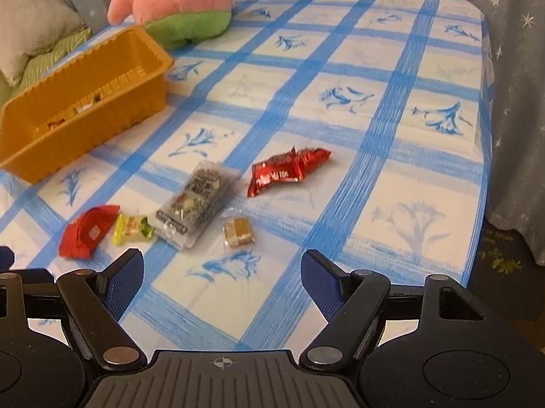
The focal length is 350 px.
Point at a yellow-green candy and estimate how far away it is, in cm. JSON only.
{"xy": [133, 227], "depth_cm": 30.3}
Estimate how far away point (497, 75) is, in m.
0.575
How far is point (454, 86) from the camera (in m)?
0.318
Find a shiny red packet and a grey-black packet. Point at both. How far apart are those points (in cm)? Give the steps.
Shiny red packet: at (286, 172), depth: about 29.6 cm
Grey-black packet: at (198, 204), depth: about 28.8 cm
Gap in the image plane: about 8.0 cm
Depth gap = 29.6 - 28.8 = 0.8 cm
Straight-line distance = sqrt(gap in the image plane^2 + depth gap^2) = sqrt(8.0^2 + 0.8^2) = 8.0 cm
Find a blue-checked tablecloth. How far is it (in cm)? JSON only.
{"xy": [363, 111], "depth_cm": 33.4}
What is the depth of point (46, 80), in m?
0.509
